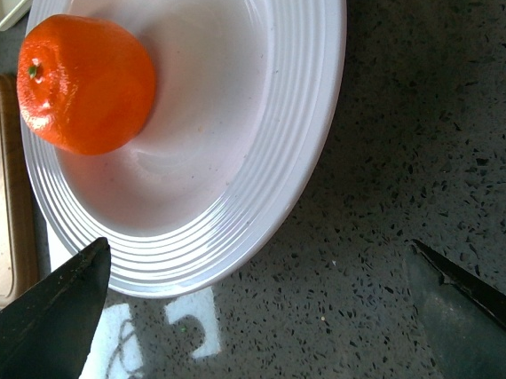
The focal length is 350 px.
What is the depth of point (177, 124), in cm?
19.5
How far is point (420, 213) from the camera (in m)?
0.132
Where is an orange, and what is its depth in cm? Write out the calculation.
Location: (84, 72)
Edges: (17, 78), (154, 93)
Apparent size = √((154 - 17)² + (93 - 78)²) = 138 px
Actual size ≈ 7.0 cm
Depth = focal length · actual size / apparent size = 350 · 7.0 / 138 = 17.8 cm
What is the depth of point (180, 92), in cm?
19.4
